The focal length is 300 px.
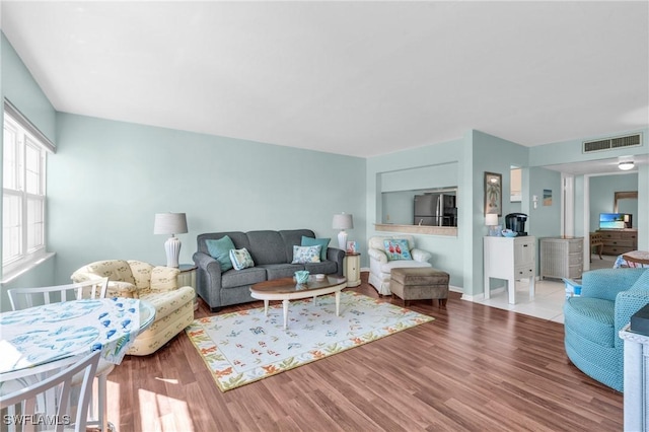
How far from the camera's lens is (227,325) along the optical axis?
11.1 feet

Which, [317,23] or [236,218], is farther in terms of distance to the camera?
[236,218]

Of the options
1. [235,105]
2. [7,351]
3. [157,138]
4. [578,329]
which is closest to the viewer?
[7,351]

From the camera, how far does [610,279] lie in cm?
267

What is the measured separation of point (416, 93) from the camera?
3.03m

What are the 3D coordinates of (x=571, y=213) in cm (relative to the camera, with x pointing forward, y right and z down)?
(654, 547, -6)

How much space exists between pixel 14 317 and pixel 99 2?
1.82m

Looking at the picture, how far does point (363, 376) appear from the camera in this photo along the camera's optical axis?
92.0 inches

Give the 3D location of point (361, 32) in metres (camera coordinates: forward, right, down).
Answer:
(2.01, 0.25, -1.25)

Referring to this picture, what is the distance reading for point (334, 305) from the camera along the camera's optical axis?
4.09 m

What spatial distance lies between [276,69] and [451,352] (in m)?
2.99

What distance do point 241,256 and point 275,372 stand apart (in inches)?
86.8

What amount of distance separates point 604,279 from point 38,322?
13.7ft

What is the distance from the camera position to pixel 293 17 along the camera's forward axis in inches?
73.1

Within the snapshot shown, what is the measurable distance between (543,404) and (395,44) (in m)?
2.69

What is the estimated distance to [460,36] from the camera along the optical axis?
6.72ft

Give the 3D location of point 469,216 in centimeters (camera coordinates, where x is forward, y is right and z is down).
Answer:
(442, 217, 1)

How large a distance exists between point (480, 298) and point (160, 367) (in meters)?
4.19

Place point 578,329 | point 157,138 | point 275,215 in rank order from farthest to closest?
point 275,215 → point 157,138 → point 578,329

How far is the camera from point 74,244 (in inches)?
145

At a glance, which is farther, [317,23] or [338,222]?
[338,222]

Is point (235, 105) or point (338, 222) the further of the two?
point (338, 222)

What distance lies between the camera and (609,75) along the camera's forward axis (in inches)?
104
